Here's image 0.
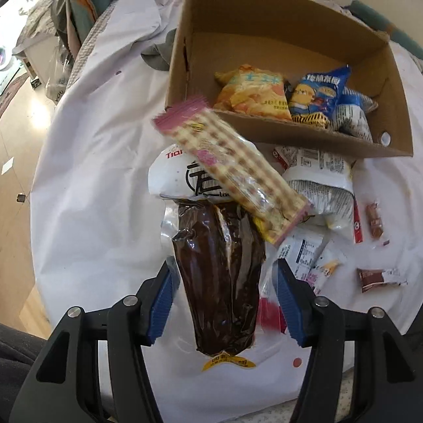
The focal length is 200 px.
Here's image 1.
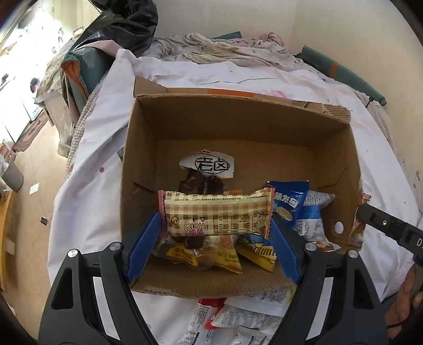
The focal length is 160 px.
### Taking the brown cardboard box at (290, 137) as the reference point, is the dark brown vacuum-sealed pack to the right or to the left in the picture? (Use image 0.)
left

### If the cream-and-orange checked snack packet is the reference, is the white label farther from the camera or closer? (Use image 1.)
farther

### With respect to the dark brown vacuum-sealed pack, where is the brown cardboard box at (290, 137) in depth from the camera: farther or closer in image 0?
farther

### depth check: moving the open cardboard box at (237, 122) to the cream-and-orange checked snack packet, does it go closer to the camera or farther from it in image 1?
closer

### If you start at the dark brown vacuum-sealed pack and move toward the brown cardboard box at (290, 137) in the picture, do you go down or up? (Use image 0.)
up

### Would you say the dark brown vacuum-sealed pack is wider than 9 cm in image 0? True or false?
false

